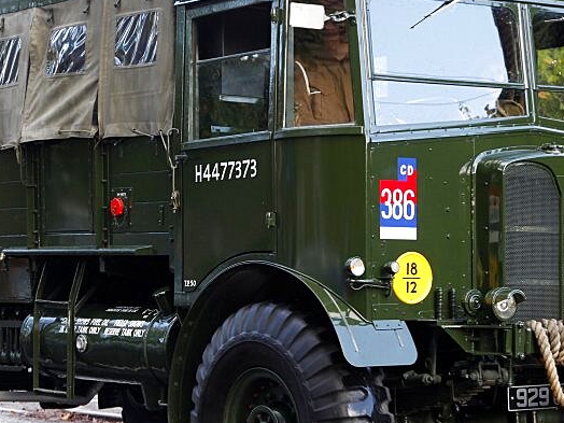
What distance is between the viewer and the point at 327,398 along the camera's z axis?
734 centimetres

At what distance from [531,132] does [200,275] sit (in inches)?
80.6

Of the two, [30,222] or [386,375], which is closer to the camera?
[386,375]

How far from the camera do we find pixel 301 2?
7.82 meters

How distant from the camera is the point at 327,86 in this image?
25.5 ft

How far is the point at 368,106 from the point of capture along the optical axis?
756cm

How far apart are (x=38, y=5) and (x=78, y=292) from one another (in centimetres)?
201

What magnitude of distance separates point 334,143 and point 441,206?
65 centimetres

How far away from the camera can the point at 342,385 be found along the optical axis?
735 centimetres

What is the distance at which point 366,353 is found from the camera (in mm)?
7215

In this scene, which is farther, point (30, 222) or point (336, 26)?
point (30, 222)

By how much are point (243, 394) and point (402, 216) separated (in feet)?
4.38

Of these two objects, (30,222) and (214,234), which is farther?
(30,222)

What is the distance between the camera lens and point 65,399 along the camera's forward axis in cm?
999

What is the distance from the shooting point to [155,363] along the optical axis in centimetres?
875

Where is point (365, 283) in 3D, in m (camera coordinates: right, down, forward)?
(0.42, 0.36, 7.48)

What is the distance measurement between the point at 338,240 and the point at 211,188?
1.14 metres

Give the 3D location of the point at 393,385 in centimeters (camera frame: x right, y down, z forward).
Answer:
(59, 93, 783)

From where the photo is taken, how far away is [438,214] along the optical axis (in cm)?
767

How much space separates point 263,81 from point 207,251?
3.54ft

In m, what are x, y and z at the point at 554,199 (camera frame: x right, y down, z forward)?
(1.45, -0.06, 7.87)
